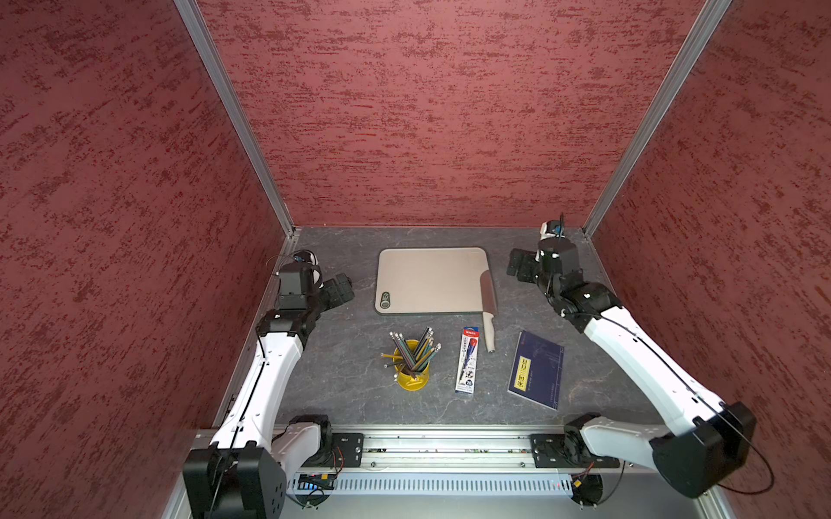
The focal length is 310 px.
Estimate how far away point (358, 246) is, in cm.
118.3
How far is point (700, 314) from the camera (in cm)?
76.7
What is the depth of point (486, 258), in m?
1.131
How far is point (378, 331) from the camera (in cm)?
95.9
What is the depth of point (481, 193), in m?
1.141
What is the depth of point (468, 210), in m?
1.207
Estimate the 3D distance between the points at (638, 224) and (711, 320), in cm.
35.9
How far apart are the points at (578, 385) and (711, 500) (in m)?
0.334
